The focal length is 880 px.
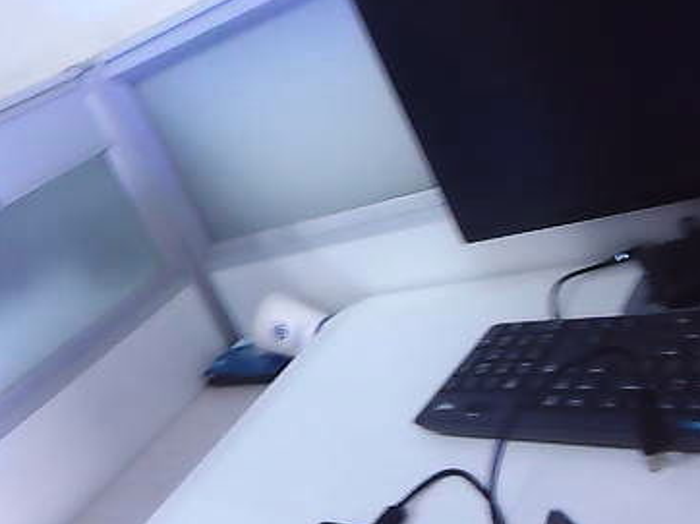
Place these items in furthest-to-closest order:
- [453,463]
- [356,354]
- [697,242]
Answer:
[356,354] > [697,242] > [453,463]

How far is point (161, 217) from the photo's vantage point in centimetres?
111.9

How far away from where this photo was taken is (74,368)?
100.0 cm

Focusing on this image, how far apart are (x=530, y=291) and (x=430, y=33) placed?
27.8 centimetres

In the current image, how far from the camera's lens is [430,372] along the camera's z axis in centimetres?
80.5

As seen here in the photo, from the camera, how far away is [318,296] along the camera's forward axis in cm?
107.9

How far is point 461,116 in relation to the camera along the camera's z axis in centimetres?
75.0

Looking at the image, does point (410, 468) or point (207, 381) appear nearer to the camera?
point (410, 468)

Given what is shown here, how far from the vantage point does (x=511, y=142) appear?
2.425ft

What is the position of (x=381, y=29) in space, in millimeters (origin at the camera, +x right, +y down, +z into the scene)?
(28, -200, 747)

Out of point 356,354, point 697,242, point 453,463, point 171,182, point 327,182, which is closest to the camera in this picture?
point 453,463

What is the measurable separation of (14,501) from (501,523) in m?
0.565

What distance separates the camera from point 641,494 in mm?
552

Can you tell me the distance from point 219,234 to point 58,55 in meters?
0.332

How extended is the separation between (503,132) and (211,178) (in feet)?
1.525

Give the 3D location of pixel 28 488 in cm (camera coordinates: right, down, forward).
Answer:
(-34.0, 23.9, 93.3)

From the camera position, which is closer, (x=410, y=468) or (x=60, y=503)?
(x=410, y=468)

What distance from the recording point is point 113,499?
0.971 metres

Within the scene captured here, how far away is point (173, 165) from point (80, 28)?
217mm

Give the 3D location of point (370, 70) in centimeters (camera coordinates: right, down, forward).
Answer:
(2.1, -19.8, 89.9)

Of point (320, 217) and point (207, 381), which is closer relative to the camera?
point (320, 217)

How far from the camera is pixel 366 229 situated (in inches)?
39.01

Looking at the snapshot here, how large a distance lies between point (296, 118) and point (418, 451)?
0.430m
